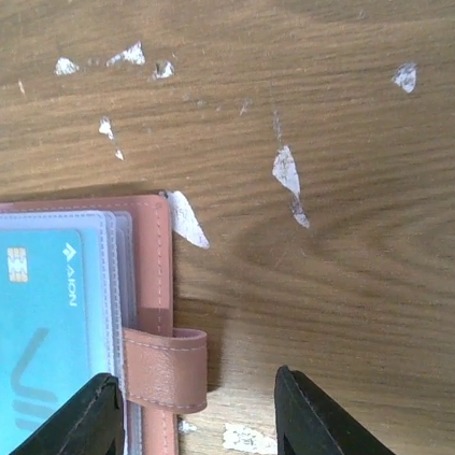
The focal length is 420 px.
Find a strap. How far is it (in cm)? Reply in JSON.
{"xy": [166, 367], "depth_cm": 11.7}
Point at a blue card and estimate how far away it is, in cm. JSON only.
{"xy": [22, 276], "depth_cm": 13.1}
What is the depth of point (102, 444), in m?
0.083
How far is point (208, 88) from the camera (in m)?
0.121
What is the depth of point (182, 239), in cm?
12.8
